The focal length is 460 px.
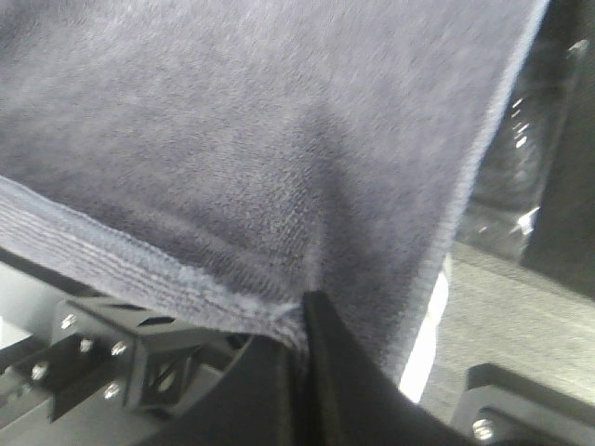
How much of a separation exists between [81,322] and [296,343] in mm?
320

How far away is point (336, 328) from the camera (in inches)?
3.80

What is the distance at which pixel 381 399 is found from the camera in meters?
0.072

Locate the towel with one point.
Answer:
(261, 150)

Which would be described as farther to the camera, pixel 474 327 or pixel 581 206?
pixel 474 327

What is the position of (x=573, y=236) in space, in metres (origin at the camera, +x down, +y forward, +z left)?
(0.017, 0.262, -0.154)

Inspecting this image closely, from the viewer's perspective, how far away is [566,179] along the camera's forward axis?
0.258 meters

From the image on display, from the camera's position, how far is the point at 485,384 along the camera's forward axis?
260 millimetres

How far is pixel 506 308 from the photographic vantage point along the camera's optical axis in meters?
1.140

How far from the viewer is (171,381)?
0.388 metres

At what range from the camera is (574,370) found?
1112 mm

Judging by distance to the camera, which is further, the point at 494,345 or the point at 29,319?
the point at 494,345

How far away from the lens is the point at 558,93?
252 millimetres

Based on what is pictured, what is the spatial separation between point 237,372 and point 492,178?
23.2 cm

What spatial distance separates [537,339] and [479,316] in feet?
0.452

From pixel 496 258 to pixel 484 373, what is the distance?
0.221 feet

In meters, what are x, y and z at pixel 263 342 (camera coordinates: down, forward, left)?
(0.026, 0.091, 0.007)

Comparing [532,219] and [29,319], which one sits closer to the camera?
[532,219]
